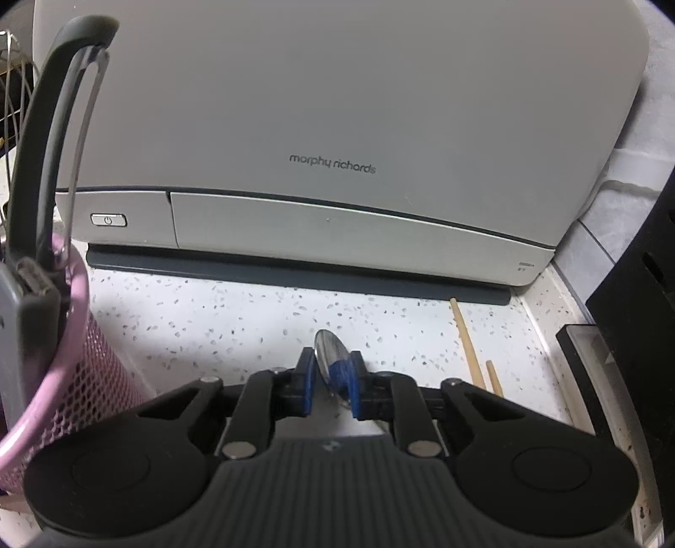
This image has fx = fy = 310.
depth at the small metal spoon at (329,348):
6.2 inches
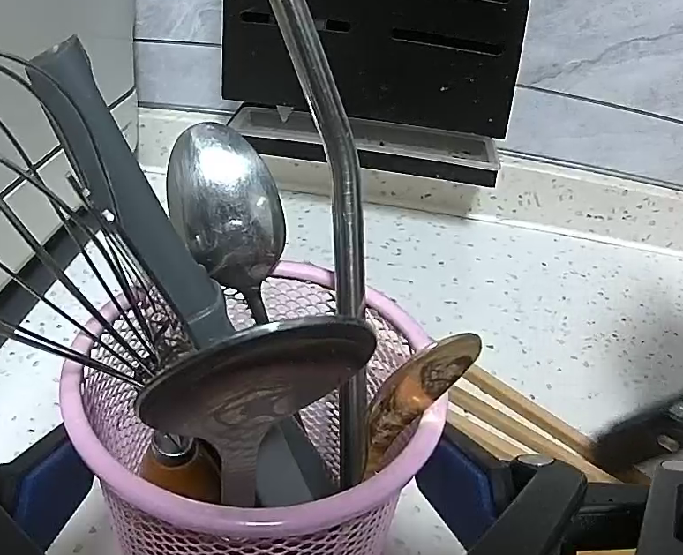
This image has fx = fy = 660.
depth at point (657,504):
3.2 inches
